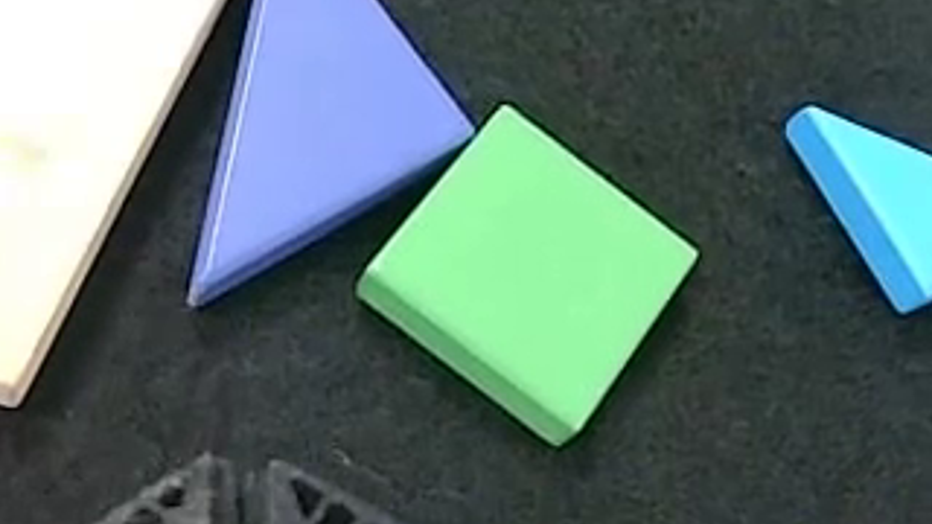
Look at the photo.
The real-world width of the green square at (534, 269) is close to 4 cm.
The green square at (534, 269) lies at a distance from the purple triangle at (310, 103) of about 4 cm.
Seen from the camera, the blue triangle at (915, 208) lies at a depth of 20 cm.
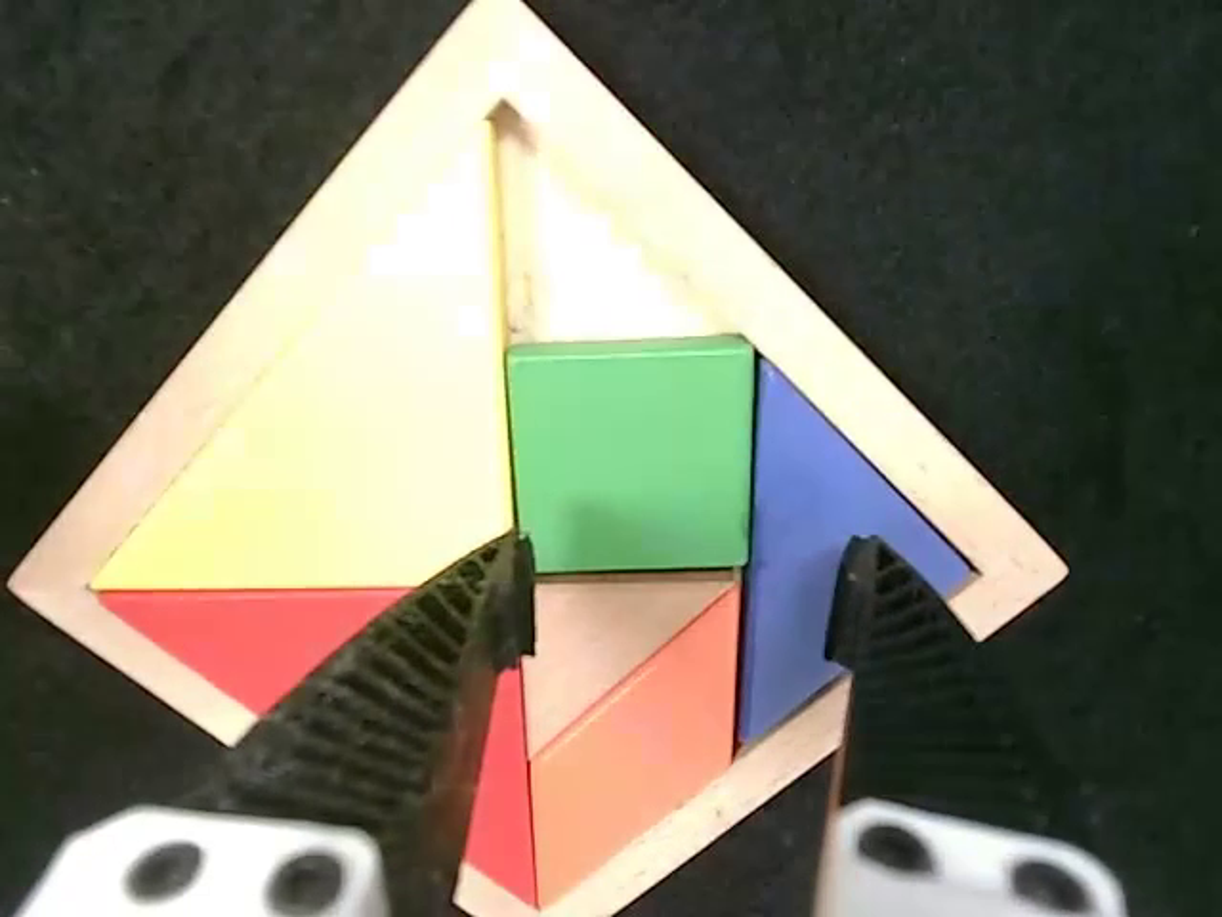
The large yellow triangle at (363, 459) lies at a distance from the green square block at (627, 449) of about 4 cm.
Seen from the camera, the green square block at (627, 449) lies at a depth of 14 cm.
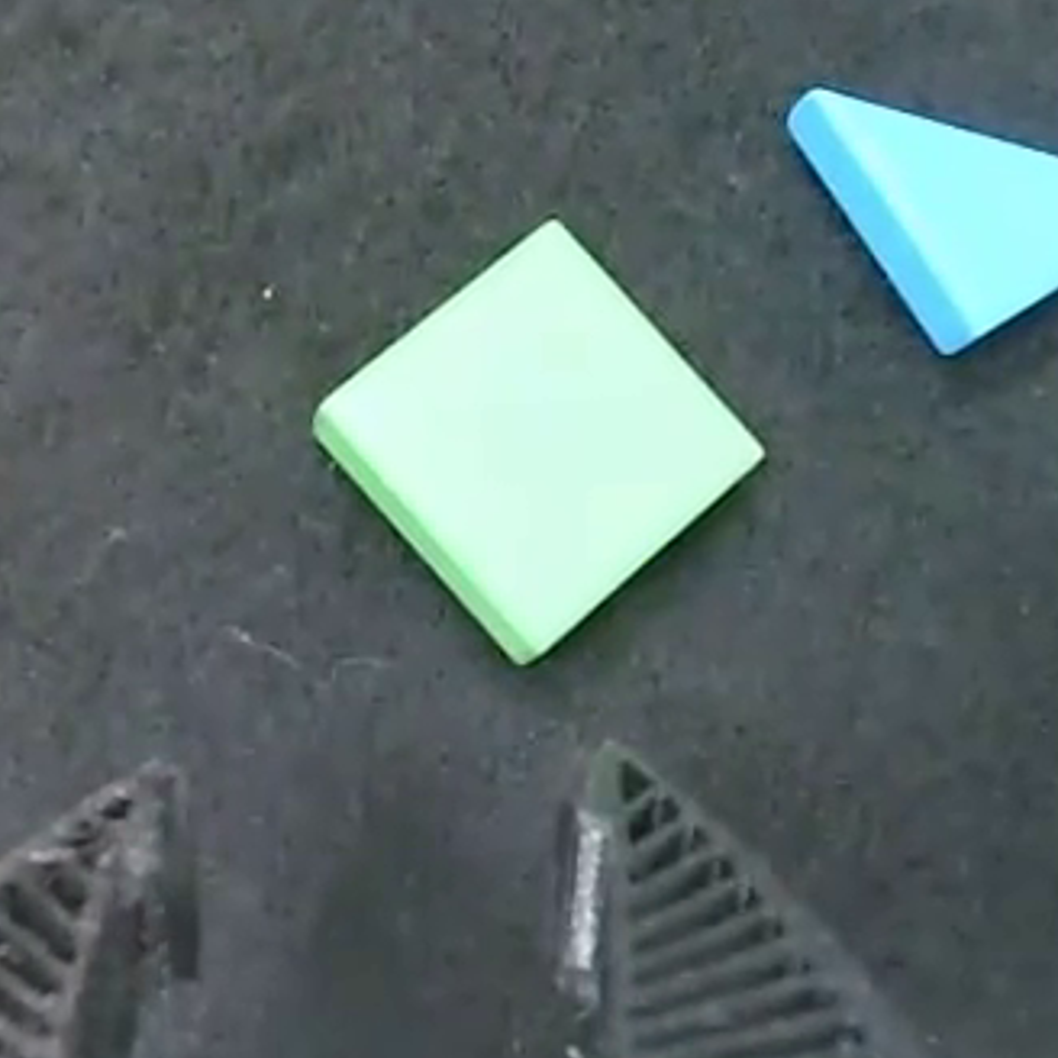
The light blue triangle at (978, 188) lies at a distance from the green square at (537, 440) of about 6 cm.
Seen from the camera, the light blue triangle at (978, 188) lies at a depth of 17 cm.
